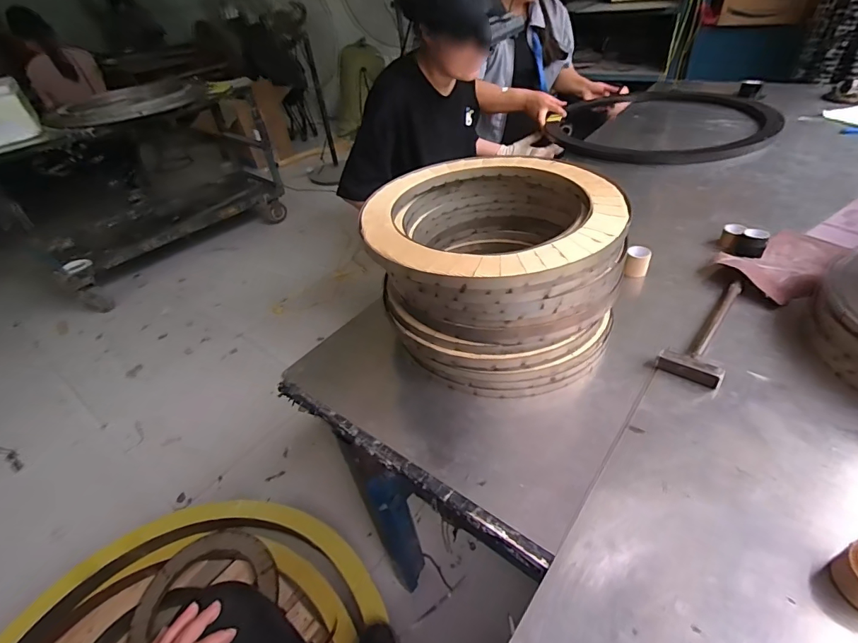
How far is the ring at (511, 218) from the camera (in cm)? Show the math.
Edge pixels: (359, 218), (630, 218)
Physical span parallel to the image plane: about 33.2 cm
Apparent span = 630 - 359 = 271 px
Focal length: about 430 px
Distance from the camera = focal length * physical span / apparent span = 430 * 33.2 / 271 = 52.7 cm
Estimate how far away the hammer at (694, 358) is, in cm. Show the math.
Edge pixels: (736, 279), (696, 383)
Physical span parallel to the image plane: about 15.5 cm
Apparent span = sqrt((736 - 696)^2 + (383 - 279)^2) = 111 px
Distance from the camera = focal length * physical span / apparent span = 430 * 15.5 / 111 = 60.0 cm
